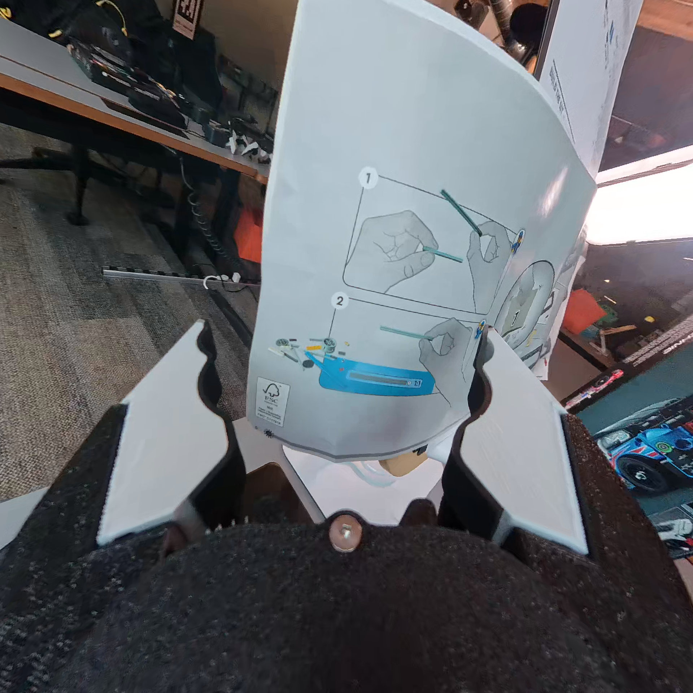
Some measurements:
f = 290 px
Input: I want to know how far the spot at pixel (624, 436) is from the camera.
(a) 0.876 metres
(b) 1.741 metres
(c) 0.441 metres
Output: c
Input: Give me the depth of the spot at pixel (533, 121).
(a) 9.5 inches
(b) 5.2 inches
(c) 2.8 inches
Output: b
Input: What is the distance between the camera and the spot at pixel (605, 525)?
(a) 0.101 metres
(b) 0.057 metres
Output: b
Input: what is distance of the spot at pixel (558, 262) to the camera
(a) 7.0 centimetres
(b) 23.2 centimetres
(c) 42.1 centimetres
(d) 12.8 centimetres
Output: b
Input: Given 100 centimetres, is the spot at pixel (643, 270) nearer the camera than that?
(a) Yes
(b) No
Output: a
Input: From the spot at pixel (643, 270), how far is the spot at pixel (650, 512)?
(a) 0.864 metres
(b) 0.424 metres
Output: b
